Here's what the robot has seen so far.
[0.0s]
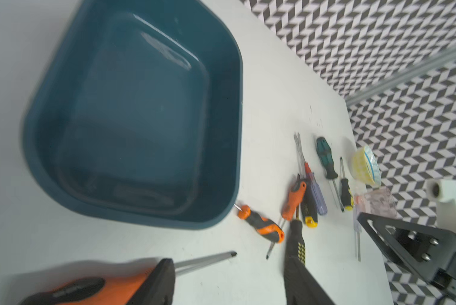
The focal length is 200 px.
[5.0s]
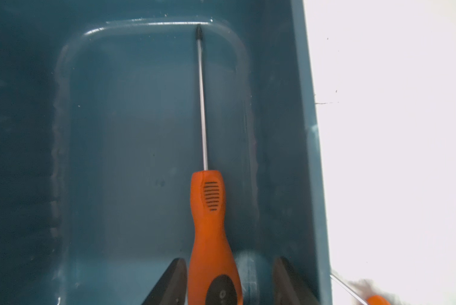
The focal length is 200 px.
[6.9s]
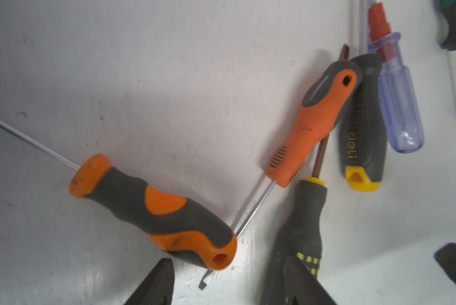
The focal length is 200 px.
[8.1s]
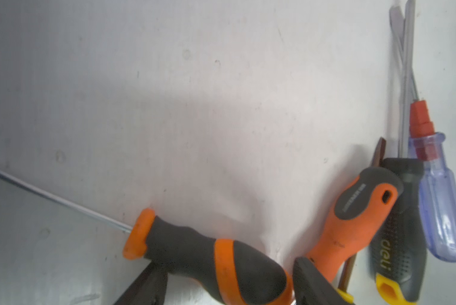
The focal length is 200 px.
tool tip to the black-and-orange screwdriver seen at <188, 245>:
20 mm
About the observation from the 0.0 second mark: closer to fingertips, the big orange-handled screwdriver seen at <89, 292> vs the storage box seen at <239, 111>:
the big orange-handled screwdriver
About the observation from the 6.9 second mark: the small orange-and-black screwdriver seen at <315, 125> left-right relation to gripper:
right
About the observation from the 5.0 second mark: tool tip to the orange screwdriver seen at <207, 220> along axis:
17 mm
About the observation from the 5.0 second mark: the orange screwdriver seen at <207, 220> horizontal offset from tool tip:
left: 5 mm
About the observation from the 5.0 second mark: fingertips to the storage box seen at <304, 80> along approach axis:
27 mm
